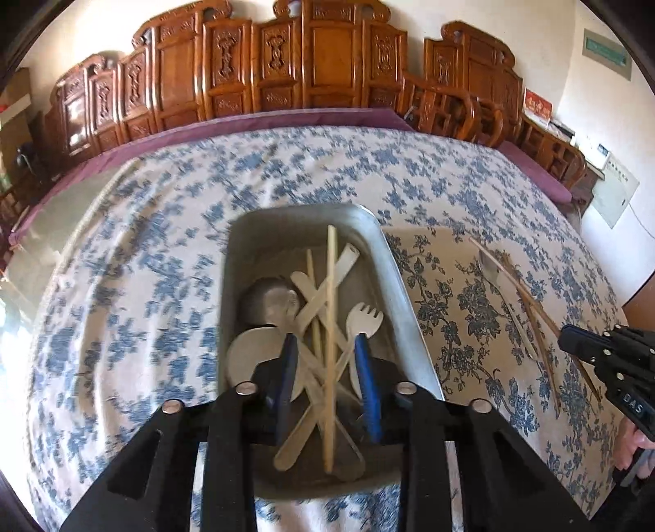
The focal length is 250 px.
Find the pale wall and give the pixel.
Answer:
[605, 94]

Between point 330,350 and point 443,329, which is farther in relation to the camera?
point 443,329

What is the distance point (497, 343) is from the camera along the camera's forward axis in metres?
0.195

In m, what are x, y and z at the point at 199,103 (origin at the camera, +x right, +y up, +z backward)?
(-0.579, 0.792, -0.824)

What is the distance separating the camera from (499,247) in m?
0.278

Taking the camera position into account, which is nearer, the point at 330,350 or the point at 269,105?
the point at 330,350

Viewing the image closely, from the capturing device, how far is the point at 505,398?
0.161m

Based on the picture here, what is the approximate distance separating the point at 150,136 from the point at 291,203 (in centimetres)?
111.9

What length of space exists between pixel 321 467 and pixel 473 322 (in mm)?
180

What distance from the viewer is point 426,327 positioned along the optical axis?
0.674ft

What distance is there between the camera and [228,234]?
18.4cm

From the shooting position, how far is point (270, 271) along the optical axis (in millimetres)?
227

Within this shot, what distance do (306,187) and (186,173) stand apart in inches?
8.58

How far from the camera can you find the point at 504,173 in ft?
1.461

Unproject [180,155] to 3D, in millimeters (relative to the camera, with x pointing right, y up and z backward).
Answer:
(-295, 248, -400)

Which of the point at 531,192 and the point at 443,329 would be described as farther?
the point at 531,192

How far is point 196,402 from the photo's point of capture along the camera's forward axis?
155 millimetres

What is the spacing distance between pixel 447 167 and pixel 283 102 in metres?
0.868
